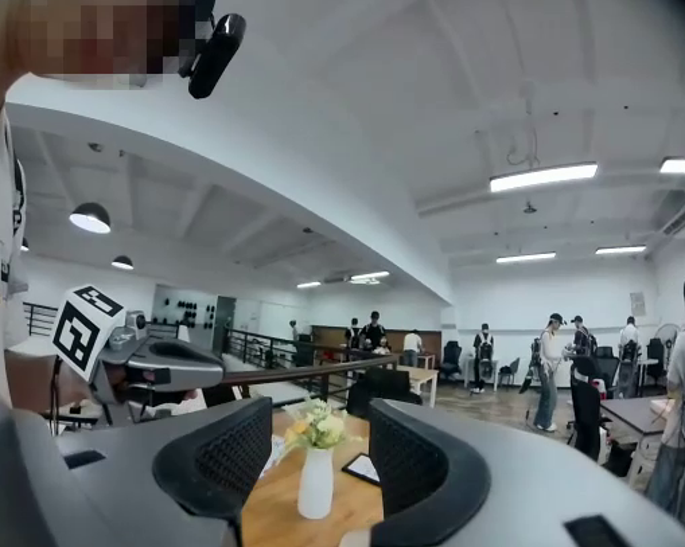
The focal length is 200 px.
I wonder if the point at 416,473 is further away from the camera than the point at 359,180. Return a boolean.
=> False
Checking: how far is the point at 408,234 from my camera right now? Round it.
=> About 3.0 m.
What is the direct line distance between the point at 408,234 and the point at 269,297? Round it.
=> About 4.7 m.
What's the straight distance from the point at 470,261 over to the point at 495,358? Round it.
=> About 2.6 m.
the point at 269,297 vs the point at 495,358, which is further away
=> The point at 269,297.
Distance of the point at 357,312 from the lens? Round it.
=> About 6.6 m.
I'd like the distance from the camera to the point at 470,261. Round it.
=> About 5.0 m.
